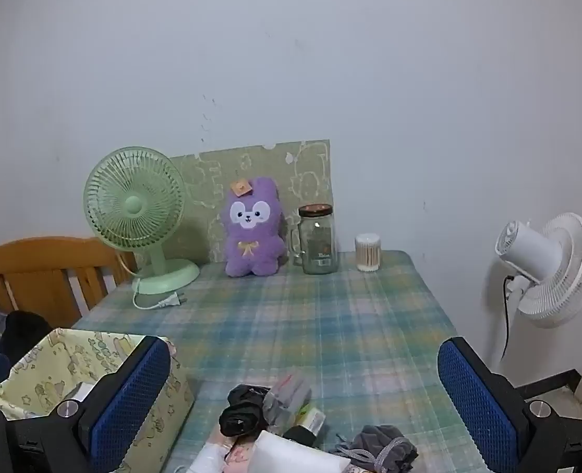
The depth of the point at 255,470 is 19.0 centimetres.
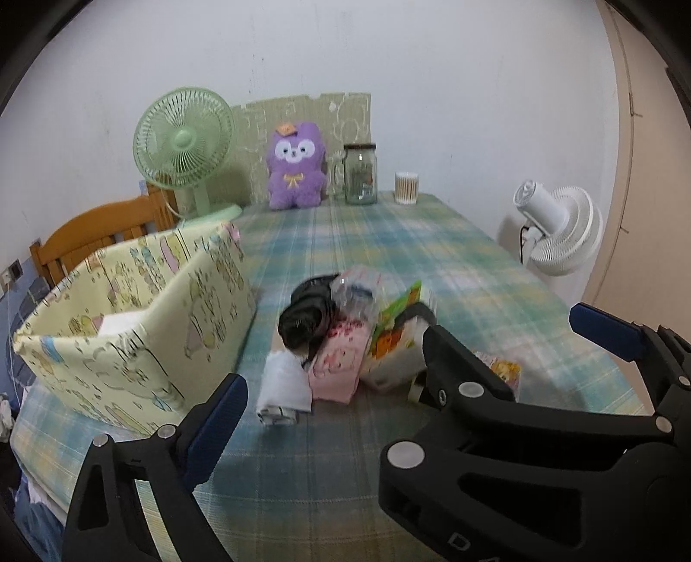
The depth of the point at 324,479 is 12.8 centimetres.
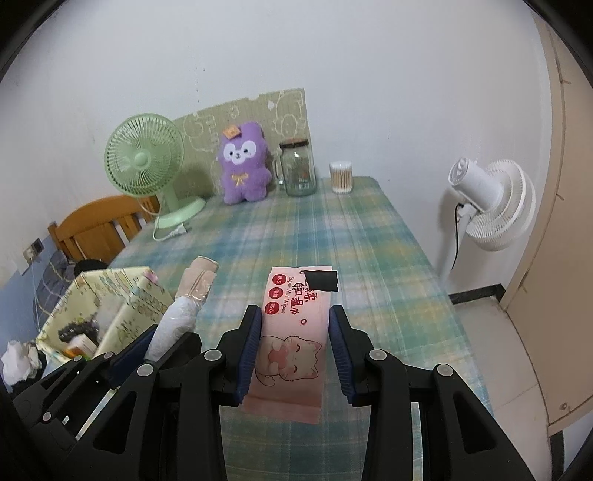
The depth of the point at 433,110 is 48.5 centimetres.
